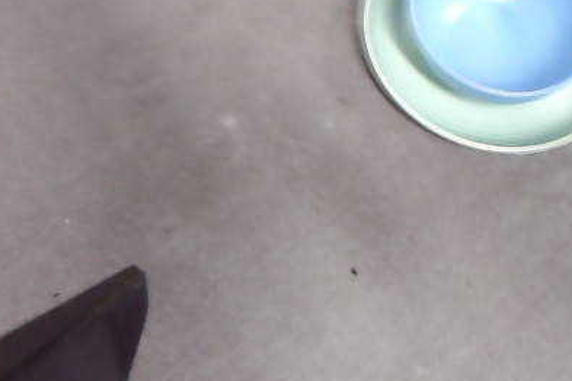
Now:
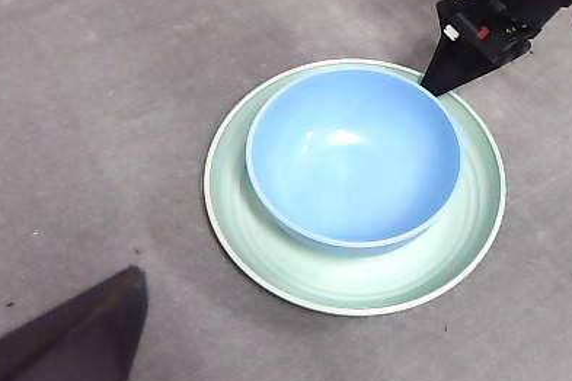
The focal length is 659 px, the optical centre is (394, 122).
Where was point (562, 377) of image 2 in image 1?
out of view
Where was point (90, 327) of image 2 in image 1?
on the gripper
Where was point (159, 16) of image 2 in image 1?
out of view
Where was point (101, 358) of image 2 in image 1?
on the gripper
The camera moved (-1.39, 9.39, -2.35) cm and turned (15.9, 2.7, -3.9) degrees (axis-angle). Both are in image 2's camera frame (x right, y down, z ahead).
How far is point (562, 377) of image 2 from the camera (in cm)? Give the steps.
Same point in image 1: out of view, so can't triangulate
Depth: about 40.4 cm
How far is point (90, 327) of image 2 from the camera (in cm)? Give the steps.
Same point in image 1: it moves with the camera, so can't triangulate
Depth: about 10.3 cm
